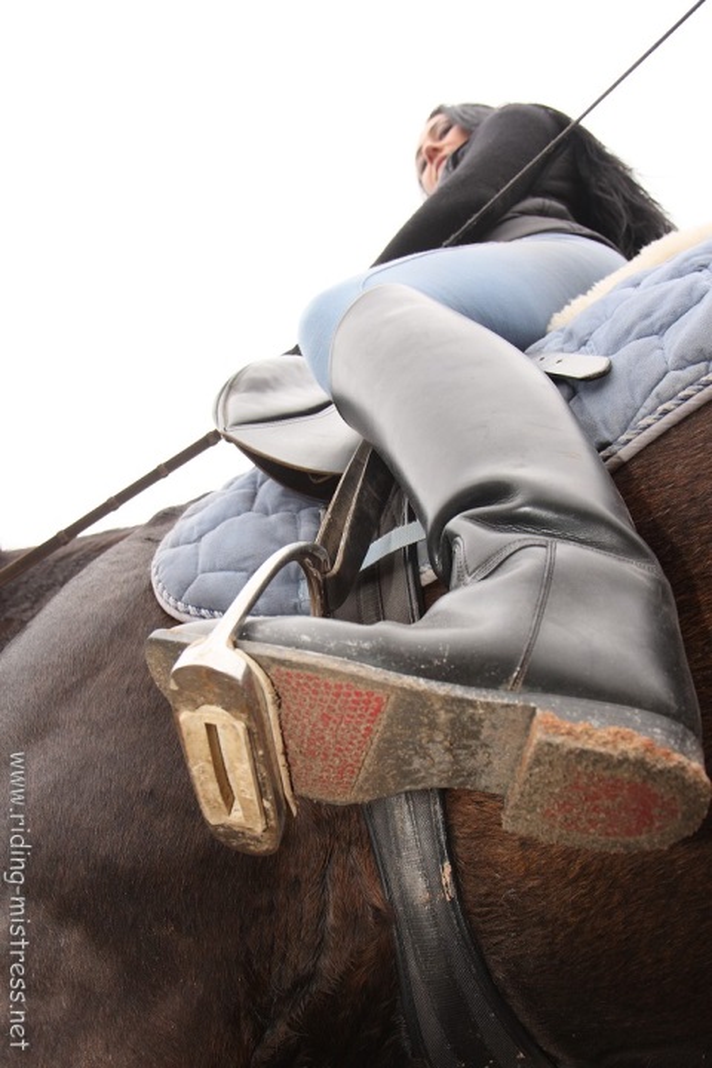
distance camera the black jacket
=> 172.8 cm.
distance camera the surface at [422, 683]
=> 83.6 cm.
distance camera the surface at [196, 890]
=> 117.7 cm.
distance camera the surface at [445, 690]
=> 83.3 cm.
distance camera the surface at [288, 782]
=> 90.8 cm.
